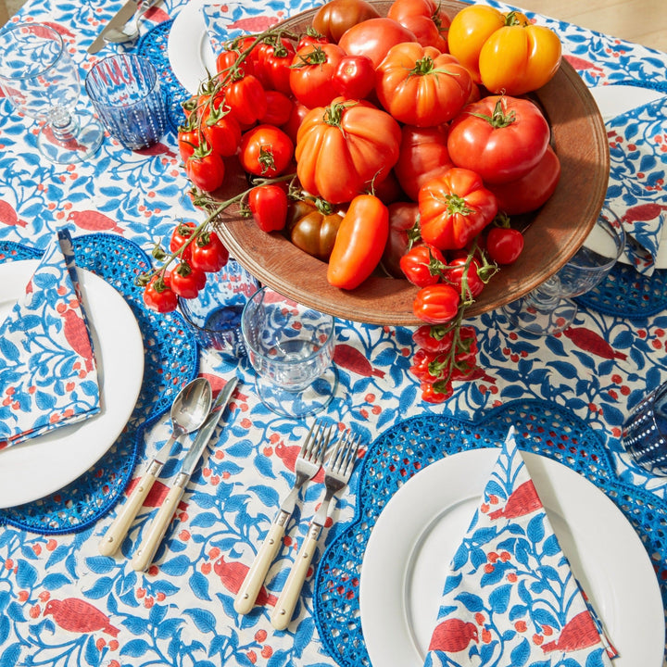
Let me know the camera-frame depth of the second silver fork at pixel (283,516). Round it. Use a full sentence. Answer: From the viewpoint of this photo, the second silver fork at pixel (283,516) is 33 in away.
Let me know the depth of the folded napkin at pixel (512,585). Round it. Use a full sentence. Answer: From the viewpoint of this photo, the folded napkin at pixel (512,585) is 30 in away.
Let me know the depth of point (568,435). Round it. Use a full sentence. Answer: From the viewpoint of this photo, point (568,435) is 35 in away.
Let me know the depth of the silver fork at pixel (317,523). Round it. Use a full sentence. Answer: From the viewpoint of this photo, the silver fork at pixel (317,523) is 32 in away.
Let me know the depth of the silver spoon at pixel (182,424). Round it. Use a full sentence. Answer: From the viewpoint of this photo, the silver spoon at pixel (182,424) is 35 in away.
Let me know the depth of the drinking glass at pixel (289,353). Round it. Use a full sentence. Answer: From the viewpoint of this photo, the drinking glass at pixel (289,353) is 37 in away.
